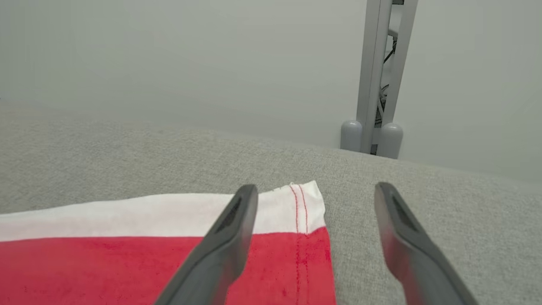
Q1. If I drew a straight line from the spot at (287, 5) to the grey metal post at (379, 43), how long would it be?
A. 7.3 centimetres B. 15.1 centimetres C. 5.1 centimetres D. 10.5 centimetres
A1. B

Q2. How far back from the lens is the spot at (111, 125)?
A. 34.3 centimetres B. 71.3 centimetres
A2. A

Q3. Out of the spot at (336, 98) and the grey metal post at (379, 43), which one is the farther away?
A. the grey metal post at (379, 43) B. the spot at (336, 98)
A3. B

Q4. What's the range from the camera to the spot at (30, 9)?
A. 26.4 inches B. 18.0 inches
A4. A

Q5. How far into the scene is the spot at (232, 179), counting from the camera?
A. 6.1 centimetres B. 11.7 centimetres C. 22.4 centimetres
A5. C

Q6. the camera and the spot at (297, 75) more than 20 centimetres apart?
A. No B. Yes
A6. B

